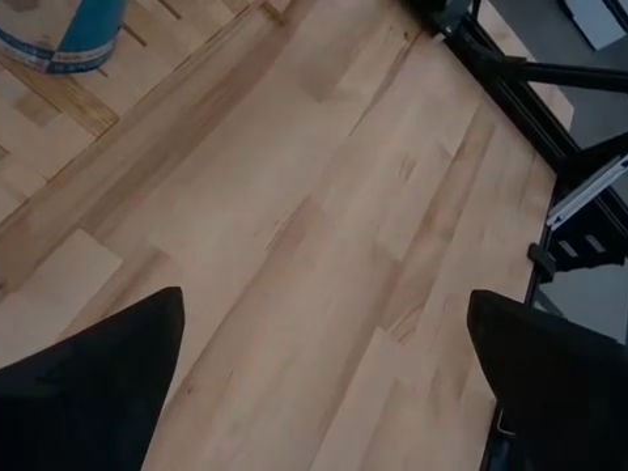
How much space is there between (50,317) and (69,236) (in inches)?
2.39

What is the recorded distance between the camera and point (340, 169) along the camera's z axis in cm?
47.0

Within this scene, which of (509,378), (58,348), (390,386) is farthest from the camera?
(390,386)

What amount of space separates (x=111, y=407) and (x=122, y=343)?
0.01 metres

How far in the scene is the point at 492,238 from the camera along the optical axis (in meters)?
0.59

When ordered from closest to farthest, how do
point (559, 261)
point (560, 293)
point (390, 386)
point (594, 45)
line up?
1. point (390, 386)
2. point (559, 261)
3. point (560, 293)
4. point (594, 45)

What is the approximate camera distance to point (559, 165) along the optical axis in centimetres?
71.5

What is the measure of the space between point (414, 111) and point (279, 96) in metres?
0.20

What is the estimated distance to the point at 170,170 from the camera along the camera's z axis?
0.37 m

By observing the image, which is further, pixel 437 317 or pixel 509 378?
pixel 437 317

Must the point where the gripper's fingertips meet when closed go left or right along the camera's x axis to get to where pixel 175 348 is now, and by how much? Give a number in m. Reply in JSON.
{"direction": "left", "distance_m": 0.038}

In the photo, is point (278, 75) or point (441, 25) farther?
point (441, 25)

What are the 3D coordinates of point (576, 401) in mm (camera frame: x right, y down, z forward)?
(46, 29, 75)

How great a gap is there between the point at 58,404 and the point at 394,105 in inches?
21.41

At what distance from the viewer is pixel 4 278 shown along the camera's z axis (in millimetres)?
271

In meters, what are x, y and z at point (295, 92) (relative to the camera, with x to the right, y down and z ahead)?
(-0.021, -0.156, 0.463)

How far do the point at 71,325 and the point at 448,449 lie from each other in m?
0.39

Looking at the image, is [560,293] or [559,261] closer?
[559,261]

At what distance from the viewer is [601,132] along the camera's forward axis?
2.95 metres

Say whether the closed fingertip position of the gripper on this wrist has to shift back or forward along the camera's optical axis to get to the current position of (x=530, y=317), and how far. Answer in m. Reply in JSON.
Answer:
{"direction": "back", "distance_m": 0.020}

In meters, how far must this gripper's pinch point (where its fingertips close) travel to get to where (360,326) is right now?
0.33

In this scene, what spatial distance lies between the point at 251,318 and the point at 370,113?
29.4 cm

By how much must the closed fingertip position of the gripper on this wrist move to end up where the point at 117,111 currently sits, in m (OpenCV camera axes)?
(-0.092, -0.074, 0.073)

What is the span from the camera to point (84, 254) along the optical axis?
31.2 centimetres

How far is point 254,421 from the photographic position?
350 mm

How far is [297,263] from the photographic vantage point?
0.41 m

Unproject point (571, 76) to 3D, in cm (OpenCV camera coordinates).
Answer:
(36.0, -22.3, 60.4)
